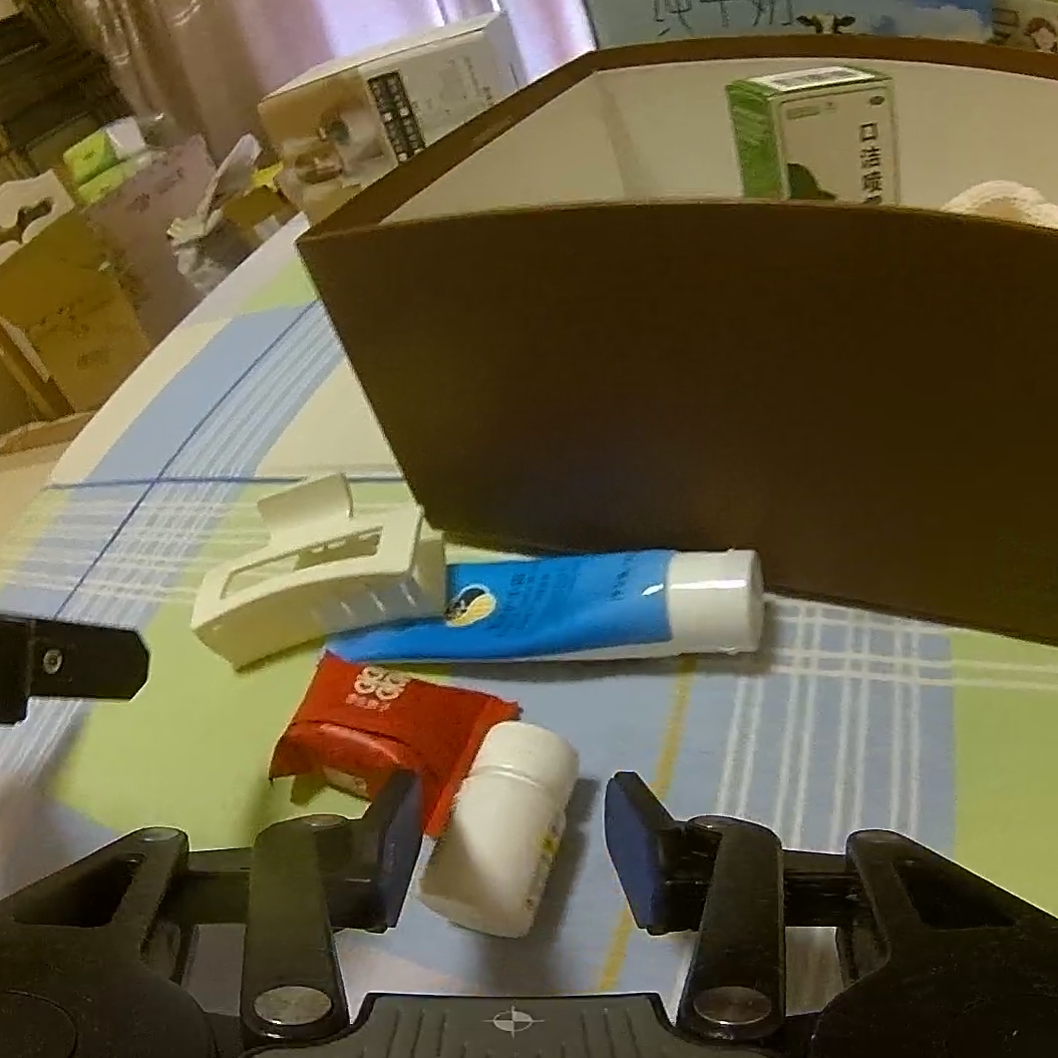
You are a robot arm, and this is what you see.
1. Someone behind the camera is looking at the white cap at (716, 592). Which way should they turn their head to see the white pill bottle at (488, 868), left or right?
left
2. If the arm was aimed at the white cap at (716, 592) but stopped at the white pill bottle at (488, 868), on which side of its target did it miss, right or left?
left
3. If the items were listed from top to bottom as they appear in the image, would the white pill bottle at (488, 868) come before the white cap at (716, 592)?
no
